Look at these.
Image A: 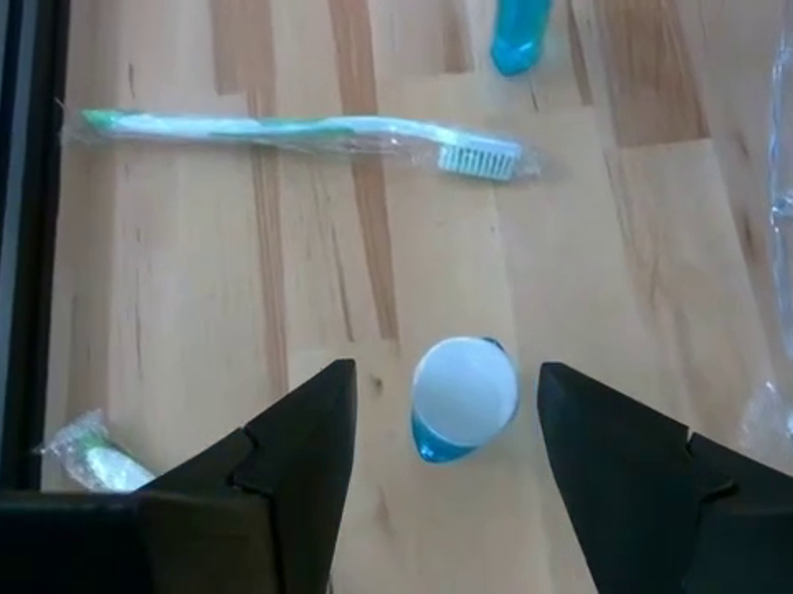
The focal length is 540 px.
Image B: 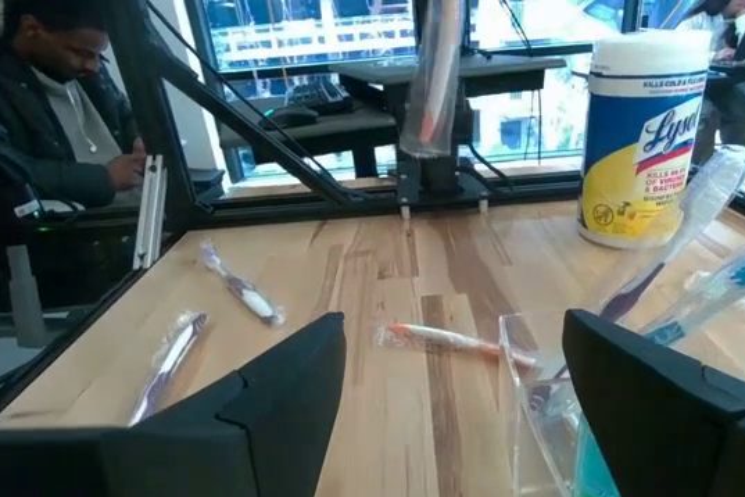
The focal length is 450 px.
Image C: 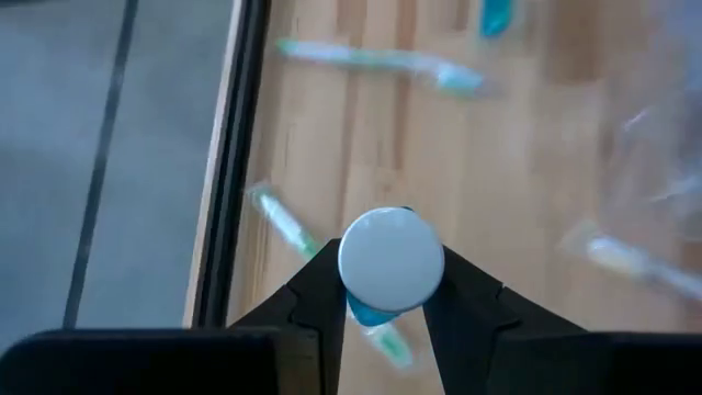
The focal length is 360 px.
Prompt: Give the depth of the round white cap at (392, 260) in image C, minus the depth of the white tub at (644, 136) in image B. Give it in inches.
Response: -14.1

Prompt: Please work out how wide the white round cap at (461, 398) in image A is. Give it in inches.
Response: 0.8

